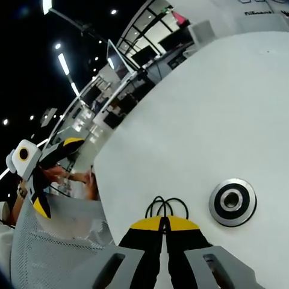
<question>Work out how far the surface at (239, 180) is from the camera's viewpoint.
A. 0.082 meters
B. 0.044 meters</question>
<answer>A.</answer>
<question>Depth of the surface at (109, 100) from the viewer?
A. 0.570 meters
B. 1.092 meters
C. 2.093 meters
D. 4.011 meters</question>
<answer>A.</answer>
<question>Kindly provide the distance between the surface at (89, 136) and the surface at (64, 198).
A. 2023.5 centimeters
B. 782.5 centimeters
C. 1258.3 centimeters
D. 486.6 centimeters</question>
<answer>D.</answer>
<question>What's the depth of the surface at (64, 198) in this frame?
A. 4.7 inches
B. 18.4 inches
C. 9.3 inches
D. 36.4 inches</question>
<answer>C.</answer>
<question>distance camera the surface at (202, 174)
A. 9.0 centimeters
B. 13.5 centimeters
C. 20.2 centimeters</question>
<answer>B.</answer>
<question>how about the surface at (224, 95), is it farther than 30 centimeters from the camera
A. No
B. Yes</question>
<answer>A.</answer>
